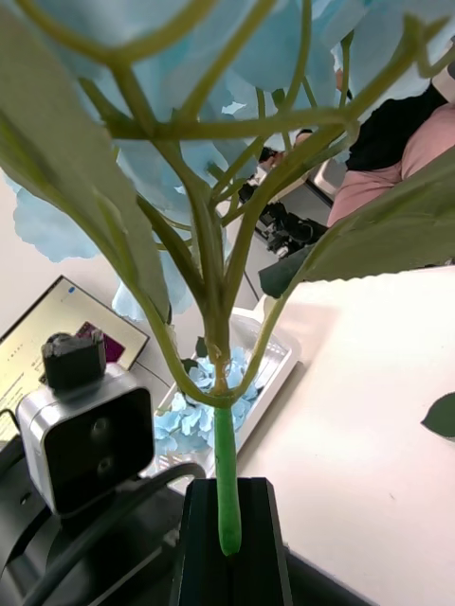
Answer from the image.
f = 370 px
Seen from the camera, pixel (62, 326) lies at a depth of 2.142m.
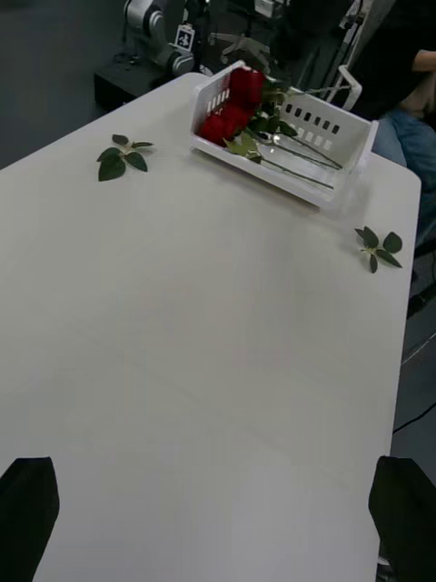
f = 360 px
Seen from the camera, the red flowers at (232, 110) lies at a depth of 0.776m.
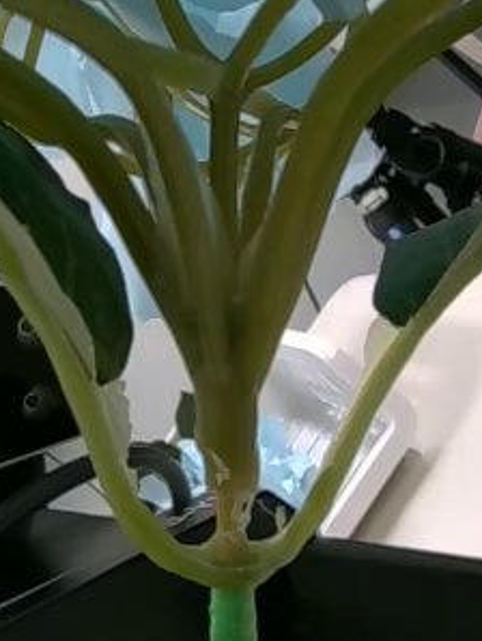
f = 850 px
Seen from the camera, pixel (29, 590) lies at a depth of 0.186m.
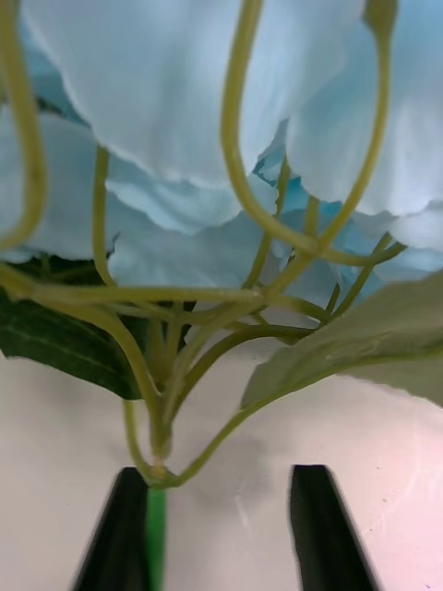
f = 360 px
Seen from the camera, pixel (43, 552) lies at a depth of 0.118m.
